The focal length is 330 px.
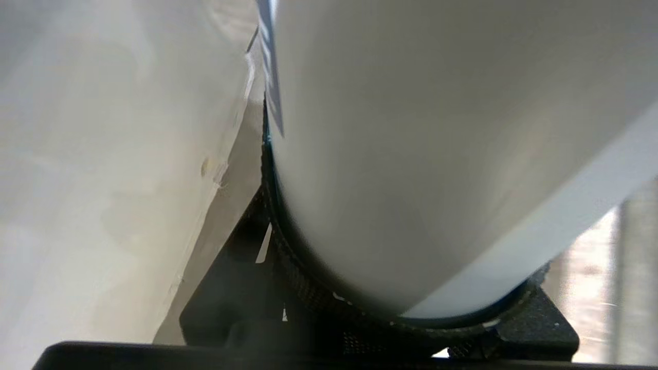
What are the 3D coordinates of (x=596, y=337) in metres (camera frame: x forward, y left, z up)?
(0.274, -0.224, -0.128)

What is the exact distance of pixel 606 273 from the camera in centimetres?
28.8

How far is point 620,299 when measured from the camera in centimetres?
28.3

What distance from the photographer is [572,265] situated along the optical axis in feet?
0.947

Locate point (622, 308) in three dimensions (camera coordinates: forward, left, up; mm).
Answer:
(282, -254, -107)

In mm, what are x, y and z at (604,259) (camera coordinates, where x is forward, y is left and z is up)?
(291, -246, -66)

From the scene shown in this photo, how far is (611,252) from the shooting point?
0.293 metres

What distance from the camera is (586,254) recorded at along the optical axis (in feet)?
0.955

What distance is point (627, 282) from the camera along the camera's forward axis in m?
0.288

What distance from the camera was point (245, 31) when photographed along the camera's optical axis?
0.378 metres

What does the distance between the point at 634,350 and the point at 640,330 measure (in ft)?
0.064

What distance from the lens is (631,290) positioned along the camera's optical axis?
28.7 centimetres

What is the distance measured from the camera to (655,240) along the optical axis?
0.997 feet
